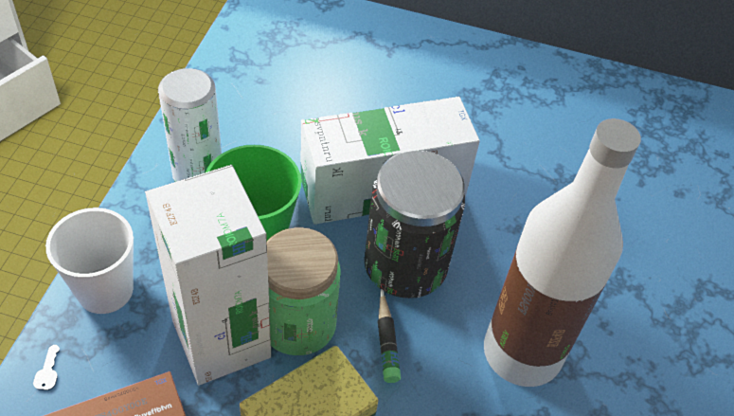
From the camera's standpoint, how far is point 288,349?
79.0 centimetres

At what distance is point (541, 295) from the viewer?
0.69m

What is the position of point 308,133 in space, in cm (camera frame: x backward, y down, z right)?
(-85.0, -7.3, -5.7)

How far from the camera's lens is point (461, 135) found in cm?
86.2

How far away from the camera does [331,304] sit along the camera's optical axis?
75.8 cm

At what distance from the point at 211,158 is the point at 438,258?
0.25 metres

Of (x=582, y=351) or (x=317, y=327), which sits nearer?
(x=317, y=327)

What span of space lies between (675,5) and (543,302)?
482mm

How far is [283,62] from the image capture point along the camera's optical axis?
3.416ft

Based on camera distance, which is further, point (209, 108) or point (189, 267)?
point (209, 108)

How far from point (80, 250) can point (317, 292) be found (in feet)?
0.81

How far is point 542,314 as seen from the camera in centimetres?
70.5

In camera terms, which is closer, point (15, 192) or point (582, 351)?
point (582, 351)

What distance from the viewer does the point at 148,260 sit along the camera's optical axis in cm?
85.7

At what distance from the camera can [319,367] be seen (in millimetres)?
768

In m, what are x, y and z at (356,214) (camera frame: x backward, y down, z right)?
(-0.903, 0.007, -0.011)

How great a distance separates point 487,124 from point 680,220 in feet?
0.77
